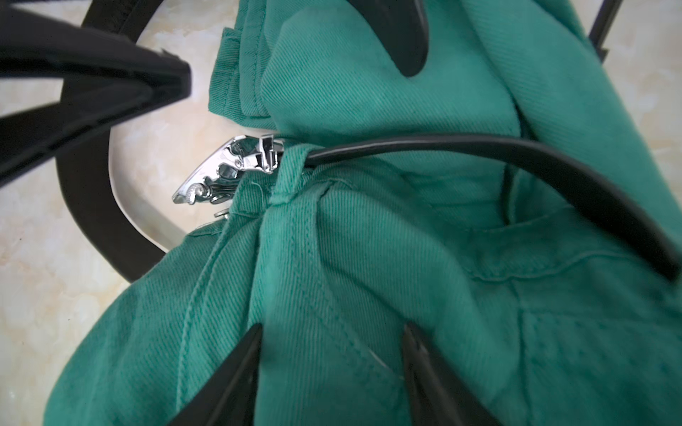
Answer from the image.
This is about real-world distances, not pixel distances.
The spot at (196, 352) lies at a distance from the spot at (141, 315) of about 3.5 cm.
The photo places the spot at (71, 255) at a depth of 21.3 cm.
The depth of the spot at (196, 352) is 8.7 cm.
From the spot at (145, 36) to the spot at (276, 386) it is 28.3 cm.
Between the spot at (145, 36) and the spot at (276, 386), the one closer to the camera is the spot at (276, 386).
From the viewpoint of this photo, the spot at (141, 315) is 10.0 cm away.
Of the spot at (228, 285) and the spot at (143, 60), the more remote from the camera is the spot at (228, 285).
